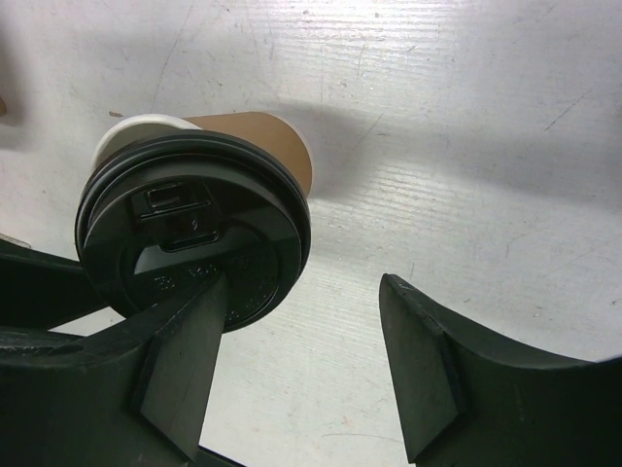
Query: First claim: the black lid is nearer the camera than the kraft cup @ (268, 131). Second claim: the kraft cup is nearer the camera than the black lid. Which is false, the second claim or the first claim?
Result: the second claim
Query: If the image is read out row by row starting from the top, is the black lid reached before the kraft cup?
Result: no
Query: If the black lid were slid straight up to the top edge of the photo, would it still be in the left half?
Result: yes
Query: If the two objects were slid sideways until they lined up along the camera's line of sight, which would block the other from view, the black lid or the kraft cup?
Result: the black lid
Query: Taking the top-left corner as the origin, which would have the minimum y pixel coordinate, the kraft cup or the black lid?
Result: the kraft cup
